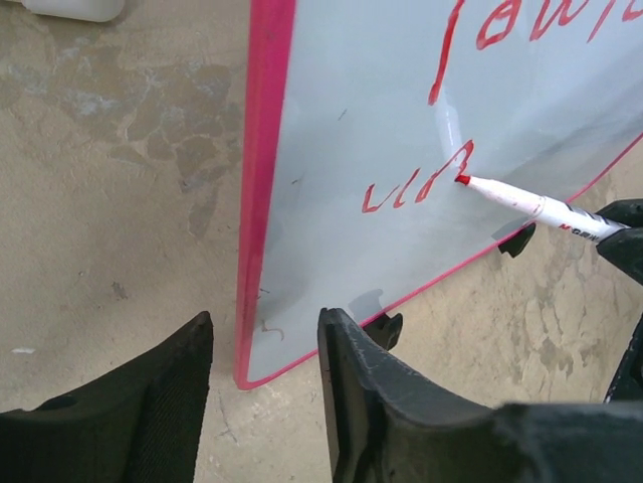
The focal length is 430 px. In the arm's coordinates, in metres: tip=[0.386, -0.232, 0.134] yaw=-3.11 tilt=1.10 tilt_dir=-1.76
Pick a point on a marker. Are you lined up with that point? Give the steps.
Marker: at (551, 211)
Spot straight below the gripper: (263, 317)
Offset right in the image ≈ 0.101 m
Offset up in the image ≈ 0.041 m
Image right, in the arm's axes = (cos(yaw), sin(yaw)) = (cos(-3.11), sin(-3.11)) = (-1.000, -0.032)
Image up, in the arm's axes = (-sin(yaw), cos(yaw)) = (0.032, -1.000)
Move = offset right · image right + offset up · image up = 0.101 · (-1.000, -0.032) + 0.041 · (0.032, -1.000) = (-0.100, -0.044) m
Goal = tip + move = (0.386, -0.232) + (-0.100, -0.044) = (0.286, -0.276) m
Length of the move = √((-0.100)² + (-0.044)²) = 0.109 m
Lined up (within 0.02 m)? 0.109 ≥ 0.02, so no
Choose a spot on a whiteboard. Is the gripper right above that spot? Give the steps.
Whiteboard: at (412, 91)
Spot straight below the gripper: (263, 317)
Offset right in the image ≈ 0.011 m
Offset up in the image ≈ 0.052 m
Image right, in the arm's axes = (cos(yaw), sin(yaw)) = (cos(-3.11), sin(-3.11)) = (-1.000, -0.032)
Image up, in the arm's axes = (-sin(yaw), cos(yaw)) = (0.032, -1.000)
Move = offset right · image right + offset up · image up = 0.011 · (-1.000, -0.032) + 0.052 · (0.032, -1.000) = (-0.009, -0.052) m
Goal = tip + move = (0.386, -0.232) + (-0.009, -0.052) = (0.377, -0.284) m
Length of the move = √((-0.009)² + (-0.052)²) = 0.053 m
Lined up (within 0.02 m)? 0.053 ≥ 0.02, so no
